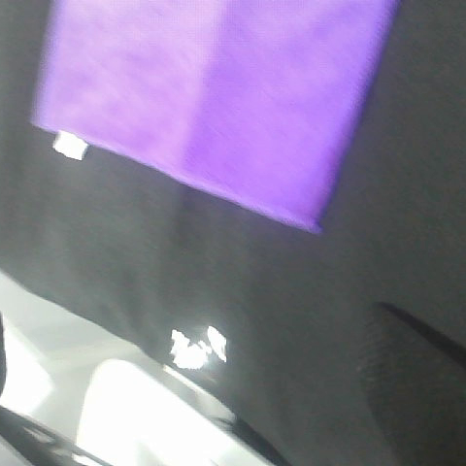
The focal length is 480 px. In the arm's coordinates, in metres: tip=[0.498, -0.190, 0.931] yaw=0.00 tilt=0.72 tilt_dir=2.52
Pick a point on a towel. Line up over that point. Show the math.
Towel: at (209, 97)
Going straight down, the gripper lands at: (367, 281)
Error right in the image ≈ -0.107 m
Error up in the image ≈ 0.122 m
Image right, in the arm's axes = (cos(yaw), sin(yaw)) = (cos(0.00), sin(0.00)) = (1.000, 0.000)
Image up, in the arm's axes = (-sin(yaw), cos(yaw)) = (0.000, 1.000)
Move = error right × image right + error up × image up = -0.107 × (1.000, 0.000) + 0.122 × (0.000, 1.000) = (-0.107, 0.122) m
Goal = tip + move = (0.498, -0.190) + (-0.107, 0.122) = (0.391, -0.068) m
Length of the move = √((-0.107)² + 0.122²) = 0.162 m
Lined up before moving (within 0.02 m)? 0.162 ≥ 0.02, so no
